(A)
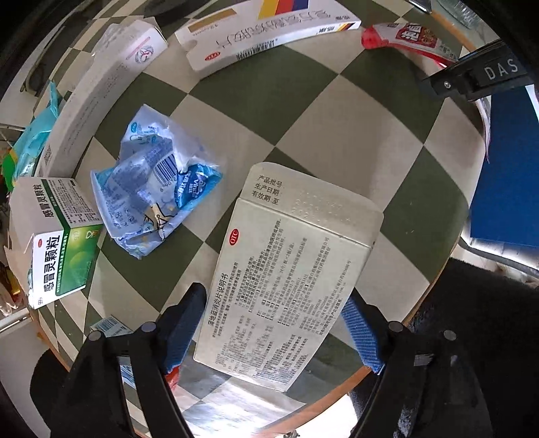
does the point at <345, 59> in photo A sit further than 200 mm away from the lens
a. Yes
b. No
b.
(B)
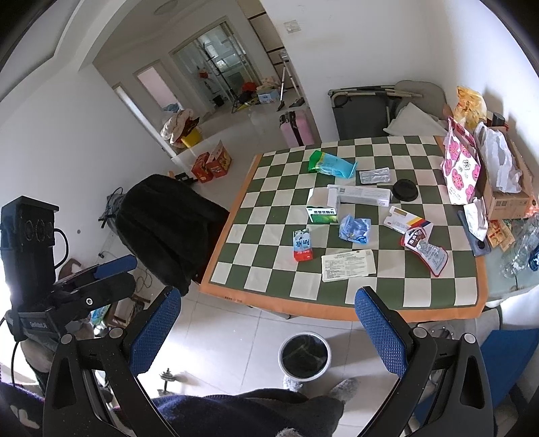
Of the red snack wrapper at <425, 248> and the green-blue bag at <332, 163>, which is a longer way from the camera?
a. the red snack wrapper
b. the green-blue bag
b.
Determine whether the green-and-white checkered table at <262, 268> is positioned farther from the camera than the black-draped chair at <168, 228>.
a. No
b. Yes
a.
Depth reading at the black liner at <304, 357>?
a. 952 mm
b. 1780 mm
a.
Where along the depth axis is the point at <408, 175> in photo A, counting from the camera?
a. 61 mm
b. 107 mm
b.
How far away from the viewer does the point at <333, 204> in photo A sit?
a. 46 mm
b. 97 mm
b.
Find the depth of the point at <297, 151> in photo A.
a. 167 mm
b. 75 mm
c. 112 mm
c.
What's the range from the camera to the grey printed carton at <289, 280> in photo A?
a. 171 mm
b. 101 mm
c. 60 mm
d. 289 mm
b.
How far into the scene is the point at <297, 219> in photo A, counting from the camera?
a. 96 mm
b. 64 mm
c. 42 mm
a.
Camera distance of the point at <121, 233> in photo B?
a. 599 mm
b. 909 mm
b.
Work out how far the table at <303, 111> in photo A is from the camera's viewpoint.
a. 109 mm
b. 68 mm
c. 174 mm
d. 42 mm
a.
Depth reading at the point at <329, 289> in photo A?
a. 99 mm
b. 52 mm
a.
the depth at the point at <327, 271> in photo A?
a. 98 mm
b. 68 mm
a.
